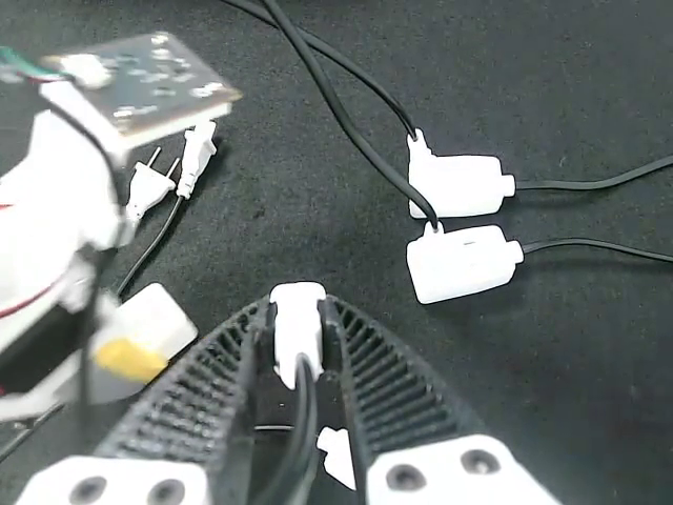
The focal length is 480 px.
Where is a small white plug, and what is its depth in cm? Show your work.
Position in the image: (470, 260)
Edges: (408, 268), (519, 243)
Size in the image = sqrt((519 - 408)^2 + (268 - 243)^2) = 114 px
True size ≈ 5.6 cm
Distance = focal length * true size / size in the image = 480 * 5.6 / 114 = 23.6 cm
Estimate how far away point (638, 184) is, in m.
0.263
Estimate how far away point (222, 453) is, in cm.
8.0
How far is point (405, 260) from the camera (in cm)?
25.7
